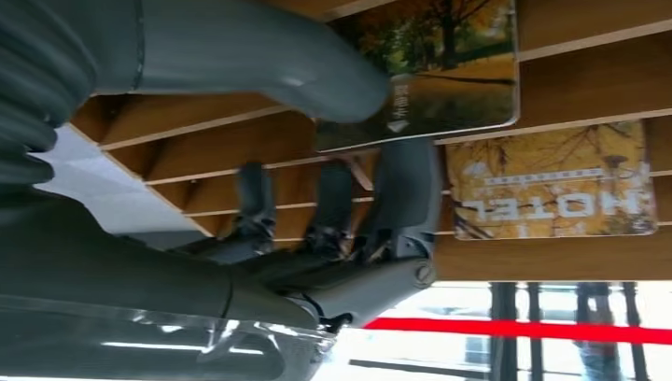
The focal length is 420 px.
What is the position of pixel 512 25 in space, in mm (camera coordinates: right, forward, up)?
(50, 114, 46)

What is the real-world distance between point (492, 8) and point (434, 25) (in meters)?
0.017

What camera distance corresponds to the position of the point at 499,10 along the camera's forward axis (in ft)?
0.379

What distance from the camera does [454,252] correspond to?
223mm

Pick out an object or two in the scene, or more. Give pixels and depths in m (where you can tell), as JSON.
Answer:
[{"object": "card", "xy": [448, 70], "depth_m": 0.125}, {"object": "holder", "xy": [608, 23]}]

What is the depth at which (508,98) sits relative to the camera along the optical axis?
0.389 ft

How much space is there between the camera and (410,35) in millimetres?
129

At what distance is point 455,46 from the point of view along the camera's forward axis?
0.123 m

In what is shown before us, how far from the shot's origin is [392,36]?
132mm

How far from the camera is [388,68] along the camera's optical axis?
0.436ft

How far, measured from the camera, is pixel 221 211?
0.244 metres

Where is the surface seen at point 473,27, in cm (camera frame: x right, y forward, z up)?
(4.0, 12.0, 4.8)
